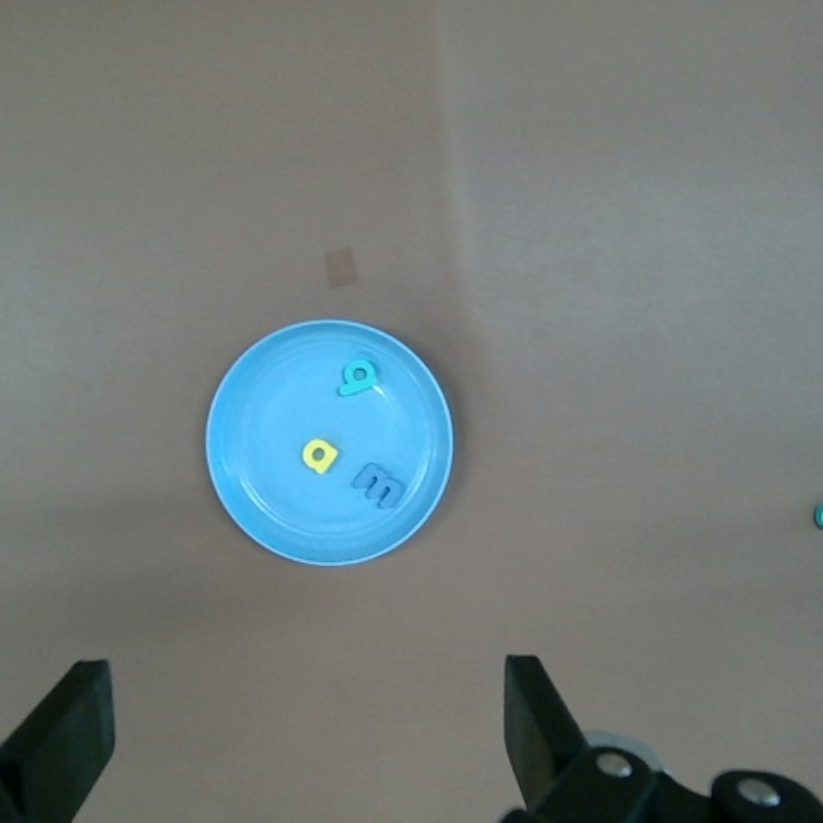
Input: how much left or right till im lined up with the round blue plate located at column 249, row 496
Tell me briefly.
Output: 76 millimetres to the left.
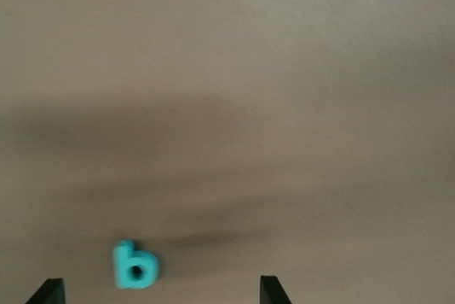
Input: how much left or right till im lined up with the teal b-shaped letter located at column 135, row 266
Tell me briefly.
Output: 22 millimetres to the left.
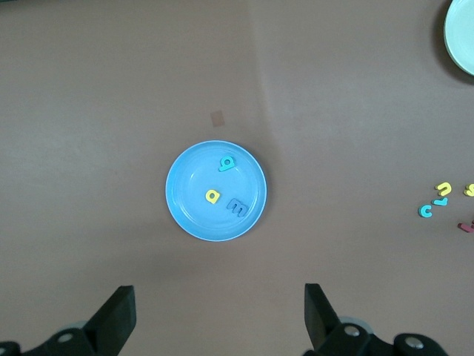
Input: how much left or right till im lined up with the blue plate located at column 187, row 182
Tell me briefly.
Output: 95 millimetres to the left.
